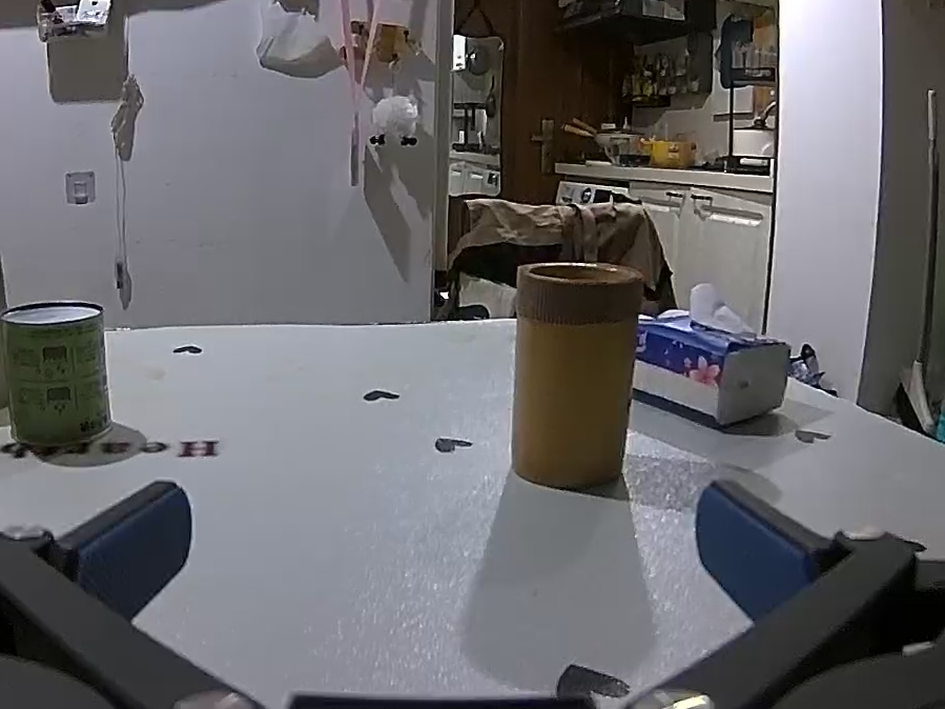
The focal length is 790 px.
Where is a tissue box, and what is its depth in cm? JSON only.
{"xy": [716, 378], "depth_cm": 52.5}
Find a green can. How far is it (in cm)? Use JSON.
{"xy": [56, 344], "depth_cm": 45.3}
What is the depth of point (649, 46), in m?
3.524
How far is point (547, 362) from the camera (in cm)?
43.1
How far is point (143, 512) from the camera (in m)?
0.112
